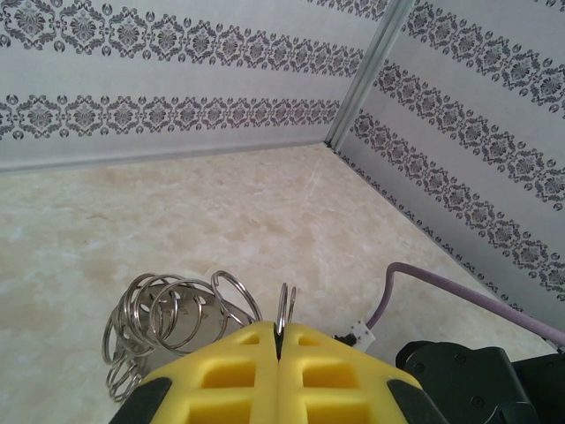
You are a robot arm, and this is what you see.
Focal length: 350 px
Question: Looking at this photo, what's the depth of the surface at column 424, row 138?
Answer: approx. 80.7 cm

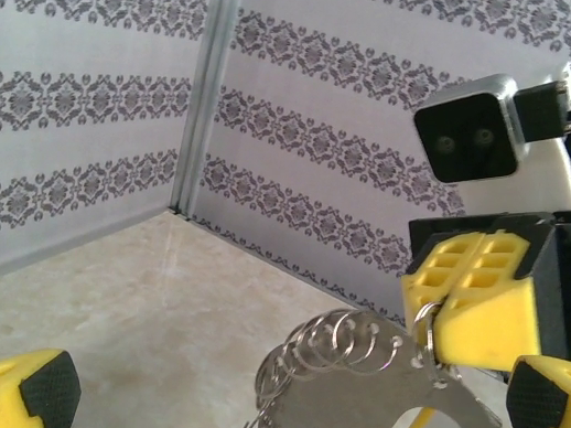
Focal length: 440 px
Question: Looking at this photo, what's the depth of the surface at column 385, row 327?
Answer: approx. 15.2 cm

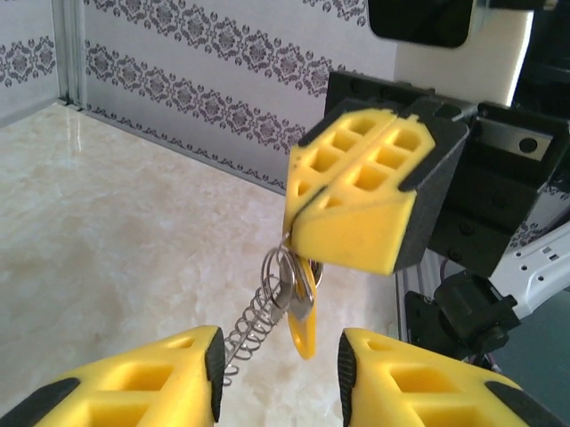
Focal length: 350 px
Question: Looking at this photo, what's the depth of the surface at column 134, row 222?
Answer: approx. 50.9 cm

